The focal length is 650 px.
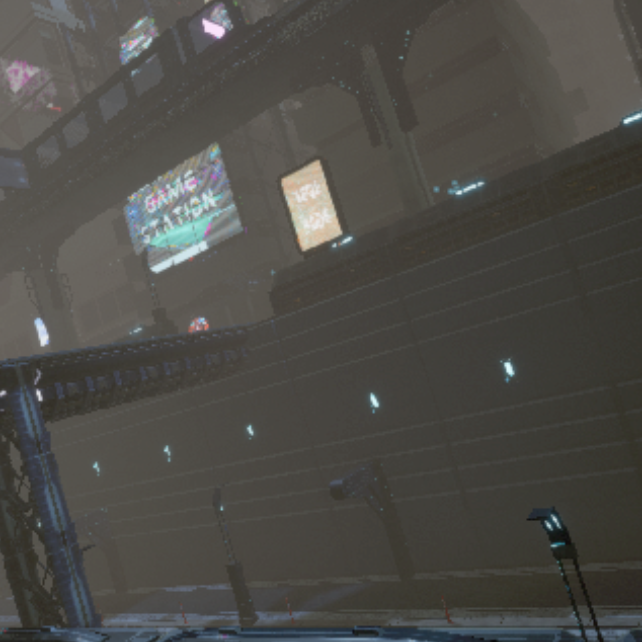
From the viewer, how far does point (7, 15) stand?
59846 millimetres

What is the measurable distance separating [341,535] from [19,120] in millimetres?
52279

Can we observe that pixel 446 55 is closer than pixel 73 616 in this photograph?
No

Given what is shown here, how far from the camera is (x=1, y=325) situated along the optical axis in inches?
2665

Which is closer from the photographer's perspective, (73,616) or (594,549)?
(73,616)

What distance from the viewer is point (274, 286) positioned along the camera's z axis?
30.3 metres

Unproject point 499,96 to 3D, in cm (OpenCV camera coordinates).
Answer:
(883, -1150, 3628)

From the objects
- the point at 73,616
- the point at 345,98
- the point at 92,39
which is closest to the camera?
the point at 73,616

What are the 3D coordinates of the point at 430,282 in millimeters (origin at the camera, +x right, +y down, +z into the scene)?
(3986, -1401, 26121)

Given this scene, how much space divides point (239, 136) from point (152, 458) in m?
23.4

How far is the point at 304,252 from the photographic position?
30.3 m

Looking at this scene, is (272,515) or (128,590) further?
(128,590)

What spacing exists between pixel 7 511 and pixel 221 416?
43.5 feet

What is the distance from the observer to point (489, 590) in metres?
23.9

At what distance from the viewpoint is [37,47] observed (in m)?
58.2

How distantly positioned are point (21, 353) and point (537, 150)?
166ft

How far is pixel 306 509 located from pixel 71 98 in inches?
1870

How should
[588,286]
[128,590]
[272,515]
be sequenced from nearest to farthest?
[588,286] → [272,515] → [128,590]

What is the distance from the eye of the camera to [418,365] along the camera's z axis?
2682cm

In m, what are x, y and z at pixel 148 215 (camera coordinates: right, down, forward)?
(-12.70, -7.64, 46.30)

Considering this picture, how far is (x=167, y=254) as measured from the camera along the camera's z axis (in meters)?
45.8

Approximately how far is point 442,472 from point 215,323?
73.7 feet

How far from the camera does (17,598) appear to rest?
1958cm
